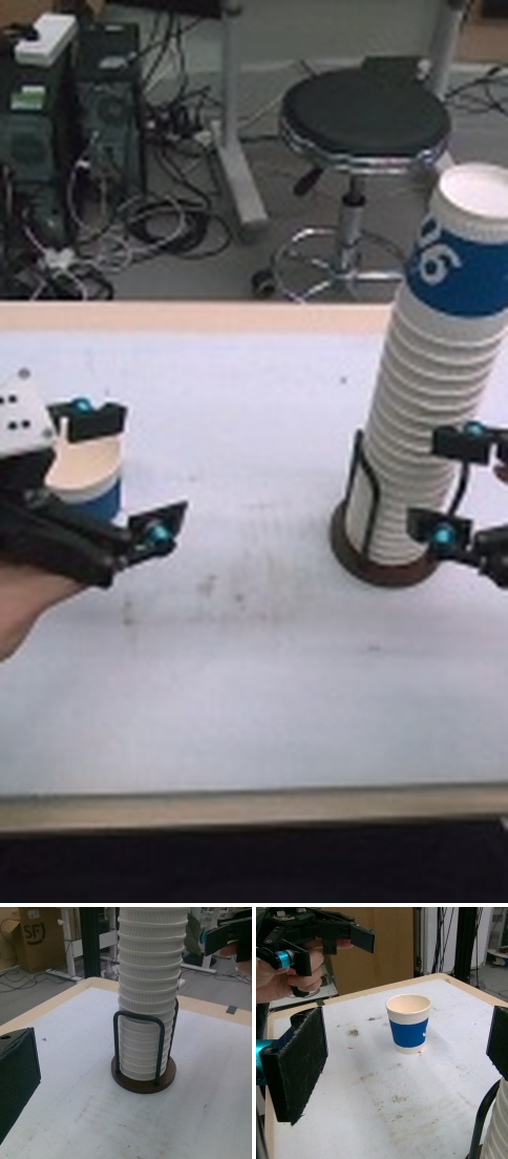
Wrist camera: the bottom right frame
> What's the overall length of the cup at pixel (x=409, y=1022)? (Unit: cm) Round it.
approx. 11 centimetres
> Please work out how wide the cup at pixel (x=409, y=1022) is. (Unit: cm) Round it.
approx. 7 centimetres
